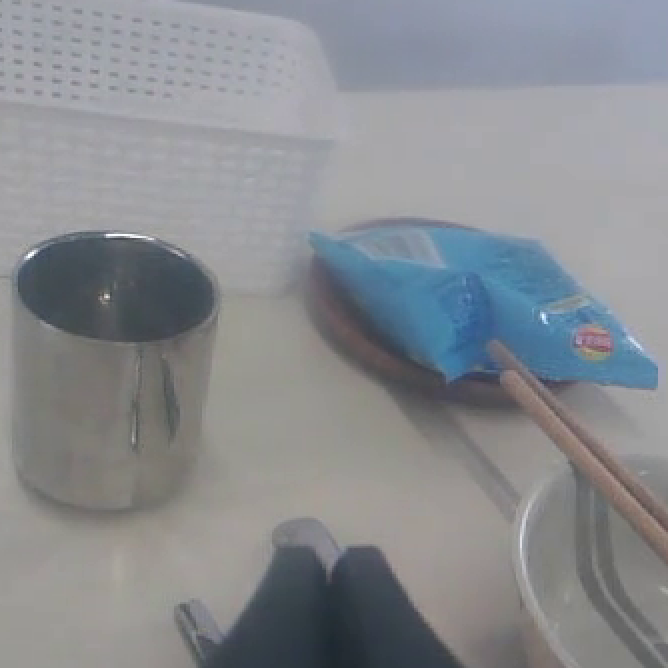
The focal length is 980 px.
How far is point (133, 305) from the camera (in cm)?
36.3
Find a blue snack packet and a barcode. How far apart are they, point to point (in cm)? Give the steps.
Blue snack packet: at (447, 291), depth ≈ 42.5 cm
Barcode: at (389, 245), depth ≈ 46.7 cm
Offset in the image plane ≈ 3.4 cm
Depth offset = 46.7 - 42.5 = 4.2 cm
Distance = √(offset in the image plane² + depth offset²) = √(3.4² + 4.2²) = 5.4 cm
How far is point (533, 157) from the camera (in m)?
0.728
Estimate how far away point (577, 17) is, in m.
0.941
